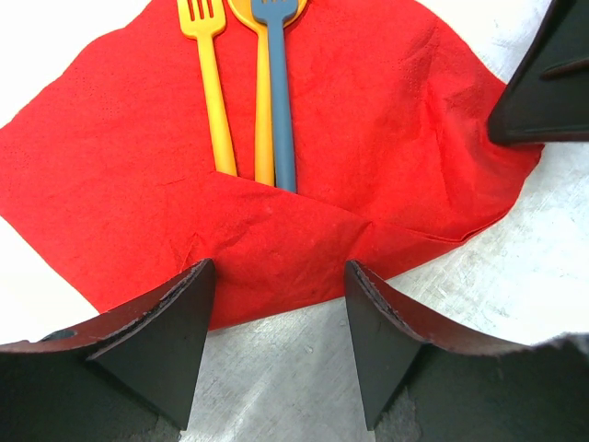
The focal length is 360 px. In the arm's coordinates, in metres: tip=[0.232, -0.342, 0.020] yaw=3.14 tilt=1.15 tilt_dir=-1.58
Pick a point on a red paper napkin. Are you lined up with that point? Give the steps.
Red paper napkin: pixel (113, 191)
Where the gripper would land, going straight down: (280, 266)
Error right in the picture ≈ -0.076 m
Error up in the picture ≈ 0.034 m
Picture right, in the arm's axes = (cos(yaw), sin(yaw)) = (cos(3.14), sin(3.14)) = (-1.000, 0.002)
Picture up, in the arm's axes = (-sin(yaw), cos(yaw)) = (-0.002, -1.000)
Move = error right × picture right + error up × picture up = -0.076 × (-1.000, 0.002) + 0.034 × (-0.002, -1.000) = (0.076, -0.034) m
Target = tip + move = (0.232, -0.342) + (0.076, -0.034) = (0.308, -0.376) m
Length of the move = √(0.076² + (-0.034)²) = 0.083 m
Lined up (within 0.02 m)? 0.083 ≥ 0.02, so no
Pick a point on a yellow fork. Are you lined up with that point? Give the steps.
Yellow fork: pixel (199, 28)
Where the gripper would land, going straight down: (280, 266)
Error right in the picture ≈ -0.042 m
Error up in the picture ≈ 0.117 m
Picture right, in the arm's axes = (cos(yaw), sin(yaw)) = (cos(3.14), sin(3.14)) = (-1.000, 0.002)
Picture up, in the arm's axes = (-sin(yaw), cos(yaw)) = (-0.002, -1.000)
Move = error right × picture right + error up × picture up = -0.042 × (-1.000, 0.002) + 0.117 × (-0.002, -1.000) = (0.042, -0.117) m
Target = tip + move = (0.232, -0.342) + (0.042, -0.117) = (0.274, -0.459) m
Length of the move = √(0.042² + (-0.117)²) = 0.124 m
Lined up (within 0.02 m)? 0.124 ≥ 0.02, so no
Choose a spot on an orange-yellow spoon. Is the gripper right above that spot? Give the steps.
Orange-yellow spoon: pixel (262, 123)
Where the gripper would land, going straight down: (280, 266)
Error right in the picture ≈ -0.009 m
Error up in the picture ≈ 0.063 m
Picture right, in the arm's axes = (cos(yaw), sin(yaw)) = (cos(3.14), sin(3.14)) = (-1.000, 0.002)
Picture up, in the arm's axes = (-sin(yaw), cos(yaw)) = (-0.002, -1.000)
Move = error right × picture right + error up × picture up = -0.009 × (-1.000, 0.002) + 0.063 × (-0.002, -1.000) = (0.009, -0.063) m
Target = tip + move = (0.232, -0.342) + (0.009, -0.063) = (0.241, -0.405) m
Length of the move = √(0.009² + (-0.063)²) = 0.064 m
Lined up (within 0.02 m)? 0.064 ≥ 0.02, so no
